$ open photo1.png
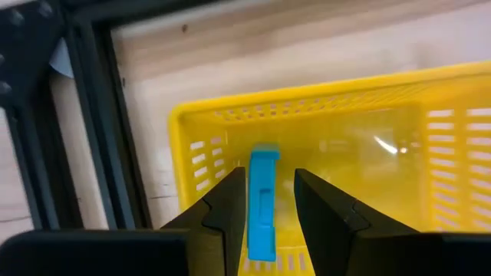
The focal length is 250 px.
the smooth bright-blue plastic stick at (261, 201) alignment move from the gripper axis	Left 0.2 centimeters, then down 2.0 centimeters
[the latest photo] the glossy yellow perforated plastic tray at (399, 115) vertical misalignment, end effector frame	Up 1.8 centimeters
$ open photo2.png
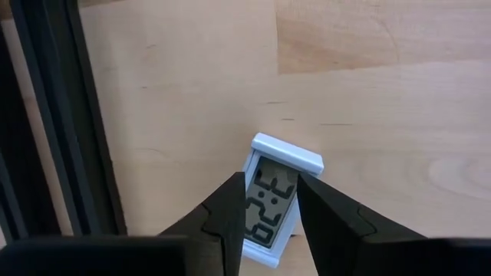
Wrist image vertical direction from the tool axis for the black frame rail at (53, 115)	Up
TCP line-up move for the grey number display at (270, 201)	Right 0.1 centimeters, then down 1.1 centimeters
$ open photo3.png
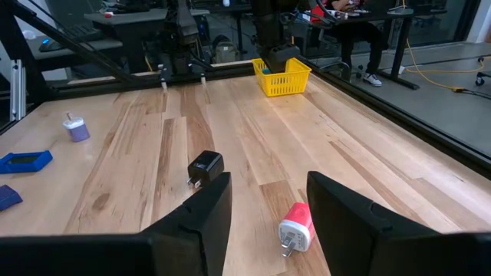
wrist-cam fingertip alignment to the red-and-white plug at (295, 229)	Right 3.1 centimeters, then down 9.7 centimeters
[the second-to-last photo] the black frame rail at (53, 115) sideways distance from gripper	Left 11.3 centimeters
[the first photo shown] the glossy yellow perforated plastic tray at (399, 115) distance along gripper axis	5.2 centimeters
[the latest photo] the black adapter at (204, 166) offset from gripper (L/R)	Left 6.7 centimeters
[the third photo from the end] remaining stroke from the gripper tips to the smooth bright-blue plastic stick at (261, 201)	1.7 centimeters
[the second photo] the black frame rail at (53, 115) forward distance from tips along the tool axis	3.0 centimeters
